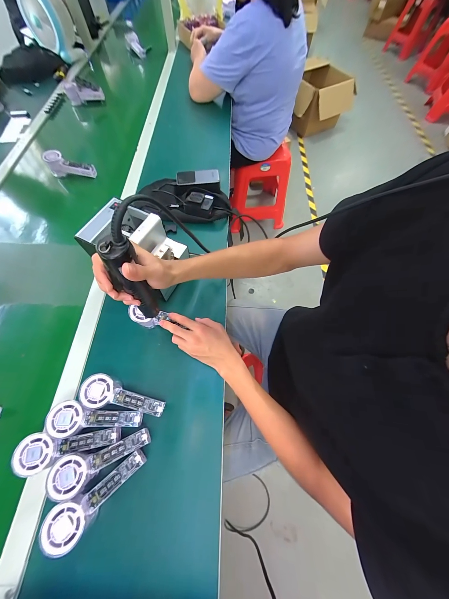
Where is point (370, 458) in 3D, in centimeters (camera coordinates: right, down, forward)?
(15.2, 16.6, 22.3)

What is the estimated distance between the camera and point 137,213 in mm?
469

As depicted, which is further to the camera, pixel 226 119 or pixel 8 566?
pixel 226 119

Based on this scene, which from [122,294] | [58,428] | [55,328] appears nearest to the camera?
[122,294]

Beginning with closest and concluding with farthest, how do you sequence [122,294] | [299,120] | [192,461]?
[122,294]
[192,461]
[299,120]

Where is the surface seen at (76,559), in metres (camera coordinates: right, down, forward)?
(-0.230, 0.403, 0.332)

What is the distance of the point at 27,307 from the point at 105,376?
30.9 cm

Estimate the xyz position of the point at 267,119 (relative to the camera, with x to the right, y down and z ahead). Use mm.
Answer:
(200, -833, 990)

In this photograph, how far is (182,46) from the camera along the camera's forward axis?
123.4cm

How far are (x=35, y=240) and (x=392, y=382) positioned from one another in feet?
2.803

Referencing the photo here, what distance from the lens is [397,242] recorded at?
0.741 ft

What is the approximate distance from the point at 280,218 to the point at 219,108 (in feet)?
2.622

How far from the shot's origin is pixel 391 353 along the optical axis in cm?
19.9

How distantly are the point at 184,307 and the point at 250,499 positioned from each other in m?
1.070

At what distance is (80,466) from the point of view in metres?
0.346

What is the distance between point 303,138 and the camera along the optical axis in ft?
6.960

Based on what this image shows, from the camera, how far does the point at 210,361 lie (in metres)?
0.437

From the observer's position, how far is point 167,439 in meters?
0.419

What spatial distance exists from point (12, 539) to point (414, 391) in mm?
624

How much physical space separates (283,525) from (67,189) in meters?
1.634

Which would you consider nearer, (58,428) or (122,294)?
(122,294)

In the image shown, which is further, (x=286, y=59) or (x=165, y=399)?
(x=286, y=59)

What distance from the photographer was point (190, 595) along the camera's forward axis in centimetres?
32.8
